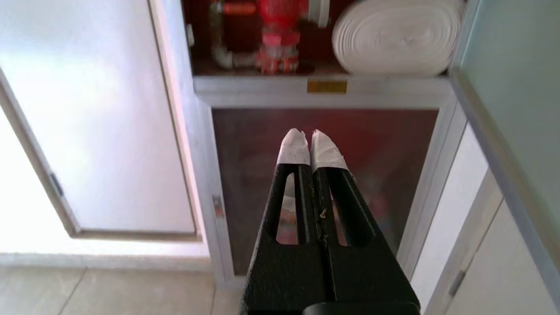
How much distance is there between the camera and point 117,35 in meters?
0.943

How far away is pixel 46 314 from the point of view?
132.2 cm

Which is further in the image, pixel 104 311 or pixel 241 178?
pixel 104 311

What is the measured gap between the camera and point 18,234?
141.8 cm

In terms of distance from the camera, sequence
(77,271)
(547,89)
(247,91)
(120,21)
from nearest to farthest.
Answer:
(547,89), (247,91), (120,21), (77,271)

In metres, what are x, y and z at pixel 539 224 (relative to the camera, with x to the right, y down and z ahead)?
(0.283, 0.073, 0.355)

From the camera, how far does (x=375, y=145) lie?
2.856ft

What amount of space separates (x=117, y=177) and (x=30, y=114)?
0.347 metres

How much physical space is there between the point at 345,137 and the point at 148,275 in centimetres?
113.8

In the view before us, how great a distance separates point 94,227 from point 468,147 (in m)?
1.435

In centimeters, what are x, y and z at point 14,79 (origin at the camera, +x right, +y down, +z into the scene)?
(-83.8, -24.7, 103.2)

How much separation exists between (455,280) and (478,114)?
0.562 metres

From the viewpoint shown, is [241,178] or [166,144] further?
[166,144]

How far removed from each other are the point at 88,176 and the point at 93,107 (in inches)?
12.43

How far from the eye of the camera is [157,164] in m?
1.211

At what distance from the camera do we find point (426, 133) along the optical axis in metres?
0.841

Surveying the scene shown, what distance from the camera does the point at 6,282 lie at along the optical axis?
143.7cm

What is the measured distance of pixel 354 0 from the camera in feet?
2.614

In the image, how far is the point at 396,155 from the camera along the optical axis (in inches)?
34.87

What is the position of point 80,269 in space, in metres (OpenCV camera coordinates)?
(-0.907, 0.509, 1.491)

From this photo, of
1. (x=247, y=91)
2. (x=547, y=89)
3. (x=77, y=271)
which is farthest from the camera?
(x=77, y=271)

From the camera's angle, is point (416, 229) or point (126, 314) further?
point (126, 314)

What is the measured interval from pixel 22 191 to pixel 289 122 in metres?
1.136
